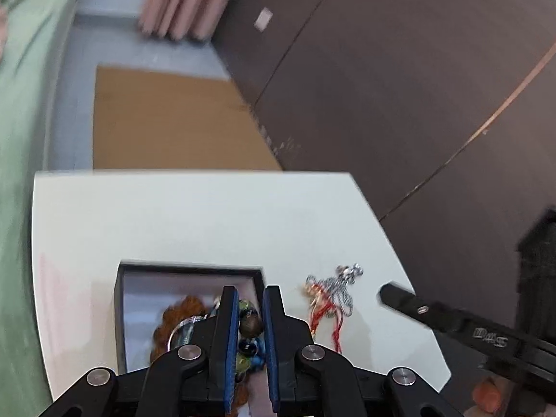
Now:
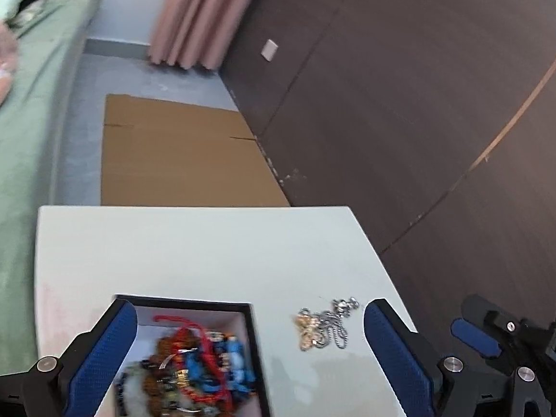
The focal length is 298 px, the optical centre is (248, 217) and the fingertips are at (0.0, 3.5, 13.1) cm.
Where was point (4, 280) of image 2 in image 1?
out of view
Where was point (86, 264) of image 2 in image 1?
[84, 232]
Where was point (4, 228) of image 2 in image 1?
out of view
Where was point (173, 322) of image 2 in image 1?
[181, 289]
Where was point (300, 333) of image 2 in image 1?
[307, 300]
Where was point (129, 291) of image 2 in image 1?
[133, 257]
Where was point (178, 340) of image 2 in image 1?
[186, 308]
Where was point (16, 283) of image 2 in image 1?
[11, 257]
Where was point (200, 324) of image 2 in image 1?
[209, 290]
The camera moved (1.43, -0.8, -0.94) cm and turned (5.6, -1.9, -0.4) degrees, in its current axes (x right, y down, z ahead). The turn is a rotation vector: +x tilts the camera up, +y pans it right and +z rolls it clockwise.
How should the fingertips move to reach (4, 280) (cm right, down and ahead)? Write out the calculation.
Same point in image 1: out of view, so can't triangulate
Depth by eye ≈ 19.3 cm
Right of the camera ≈ -21.6 cm
Down from the camera ≈ 5.6 cm
Offset = (right, down, depth) − fingertips = (-21.6, 5.6, 19.3) − (0.0, 3.5, 13.1) = (-21.6, 2.1, 6.2) cm
Would the fingertips close on that exact spot? no
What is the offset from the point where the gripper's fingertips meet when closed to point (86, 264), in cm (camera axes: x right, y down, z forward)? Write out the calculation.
Same point in image 1: (84, 232)
Lens distortion: too large to triangulate
Depth by eye ≈ 23.9 cm
Right of the camera ≈ -14.7 cm
Down from the camera ≈ 4.3 cm
Offset = (right, down, depth) − fingertips = (-14.7, 4.3, 23.9) − (0.0, 3.5, 13.1) = (-14.7, 0.8, 10.8) cm
Would the fingertips close on that exact spot? no
